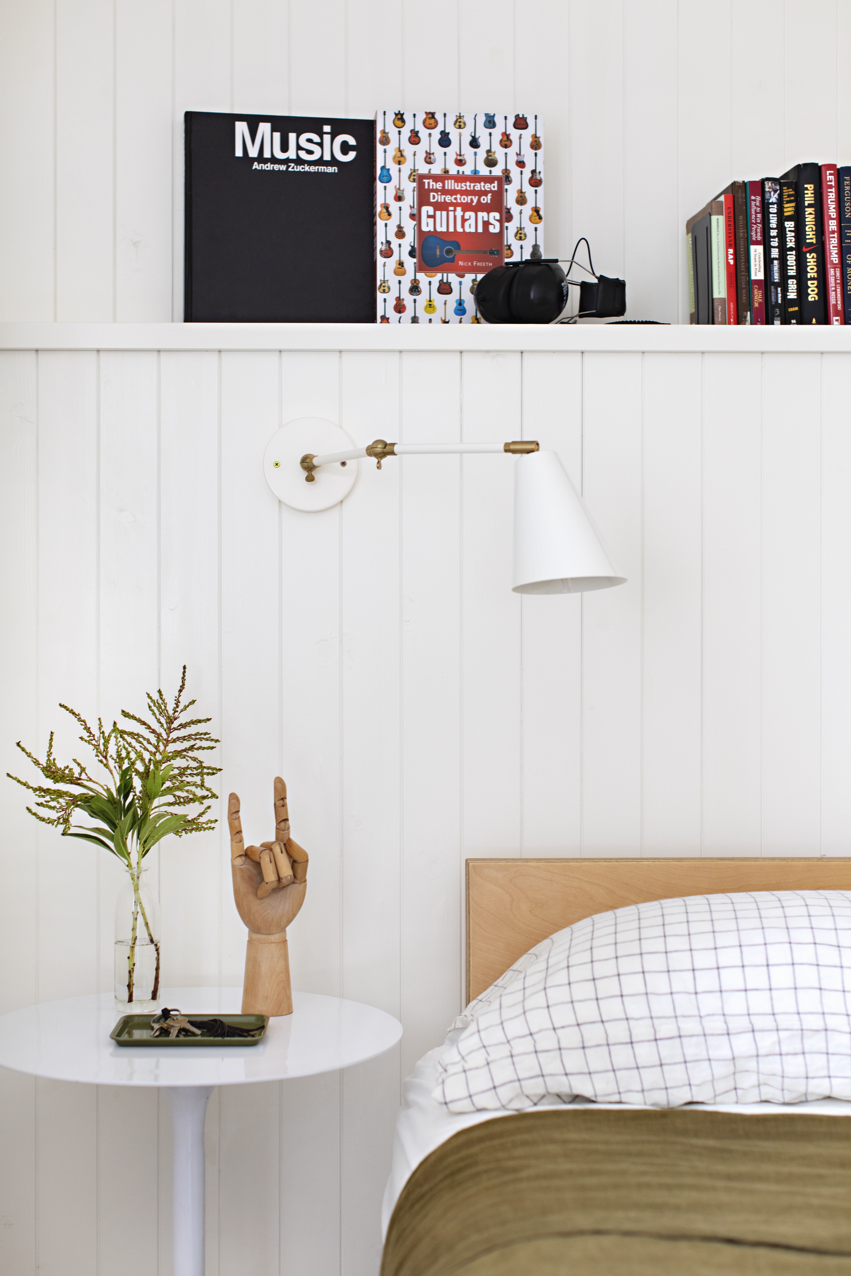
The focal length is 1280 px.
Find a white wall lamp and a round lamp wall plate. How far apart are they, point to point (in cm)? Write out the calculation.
White wall lamp: pixel (538, 499), depth: about 158.5 cm
Round lamp wall plate: pixel (292, 470), depth: about 183.4 cm
Gap across the image: about 33.7 cm
Depth gap = 183.4 - 158.5 = 24.9 cm
Distance = sqrt(gap across the image^2 + depth gap^2) = sqrt(33.7^2 + 24.9^2) = 41.9 cm
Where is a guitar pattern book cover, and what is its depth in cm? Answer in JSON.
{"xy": [452, 207], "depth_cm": 186.7}
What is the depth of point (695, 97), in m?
1.969
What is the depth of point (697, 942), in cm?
152.6
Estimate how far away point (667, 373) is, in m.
1.882
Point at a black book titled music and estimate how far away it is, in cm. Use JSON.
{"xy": [278, 218], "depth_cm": 184.9}
